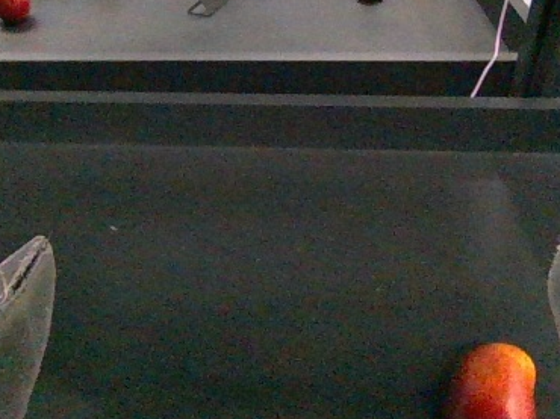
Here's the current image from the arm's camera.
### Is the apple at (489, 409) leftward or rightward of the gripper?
Easy: right.

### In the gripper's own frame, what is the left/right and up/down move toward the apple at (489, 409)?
Move the gripper 16.4 centimetres to the right and 32.5 centimetres down.

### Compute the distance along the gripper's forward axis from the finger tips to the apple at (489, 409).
The apple at (489, 409): 19.9 centimetres.

